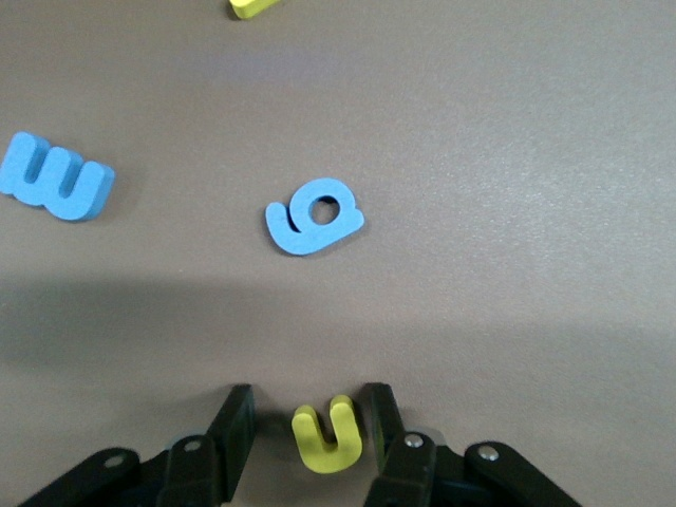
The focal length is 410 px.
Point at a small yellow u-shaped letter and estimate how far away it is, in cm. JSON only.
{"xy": [324, 458], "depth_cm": 14.7}
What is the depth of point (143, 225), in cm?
15.6
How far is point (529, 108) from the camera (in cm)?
15.4
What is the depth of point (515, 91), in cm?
15.4
